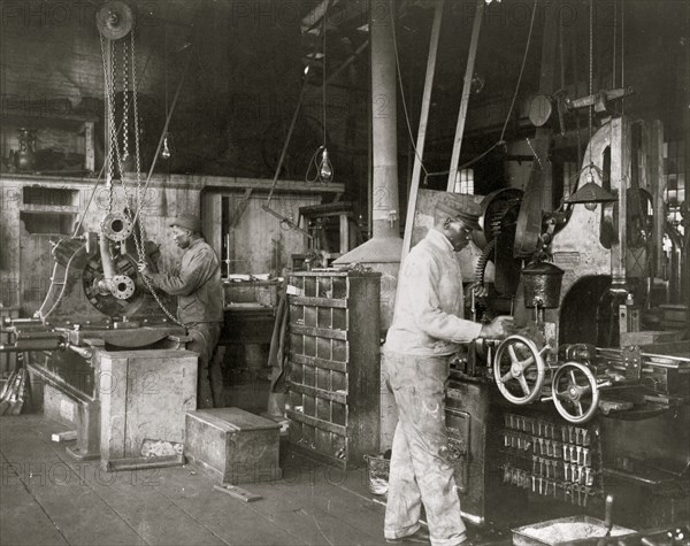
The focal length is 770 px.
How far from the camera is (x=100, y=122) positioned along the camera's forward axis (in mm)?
8906

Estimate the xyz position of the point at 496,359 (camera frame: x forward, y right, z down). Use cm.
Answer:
(365, 72, 41)

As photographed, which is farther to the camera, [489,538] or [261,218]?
[261,218]

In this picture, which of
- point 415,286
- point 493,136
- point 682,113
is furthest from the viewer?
point 493,136

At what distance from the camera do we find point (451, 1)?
32.7 ft

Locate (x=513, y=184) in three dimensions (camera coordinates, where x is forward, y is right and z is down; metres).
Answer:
(11.23, 2.46, -1.29)

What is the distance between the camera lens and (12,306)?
7859 mm

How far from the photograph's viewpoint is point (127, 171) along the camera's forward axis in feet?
28.5

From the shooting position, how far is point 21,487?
4527 mm

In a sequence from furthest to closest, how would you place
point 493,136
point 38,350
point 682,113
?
1. point 493,136
2. point 682,113
3. point 38,350

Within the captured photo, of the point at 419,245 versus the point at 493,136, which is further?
the point at 493,136

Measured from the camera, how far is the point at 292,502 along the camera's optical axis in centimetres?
431

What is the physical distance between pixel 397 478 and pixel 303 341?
6.62 feet

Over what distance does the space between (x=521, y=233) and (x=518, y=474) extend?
1767mm

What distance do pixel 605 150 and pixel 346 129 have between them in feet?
22.2

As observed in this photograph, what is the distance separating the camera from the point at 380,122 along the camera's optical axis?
21.5 feet

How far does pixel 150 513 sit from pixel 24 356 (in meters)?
3.80

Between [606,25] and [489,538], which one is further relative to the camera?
[606,25]

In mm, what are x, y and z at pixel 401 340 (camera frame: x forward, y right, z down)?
(3654, 270, 322)

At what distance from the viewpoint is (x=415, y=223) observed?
6.62 m

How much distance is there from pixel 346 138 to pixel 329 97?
67 centimetres

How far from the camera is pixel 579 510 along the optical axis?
4.23m

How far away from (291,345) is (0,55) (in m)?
5.98
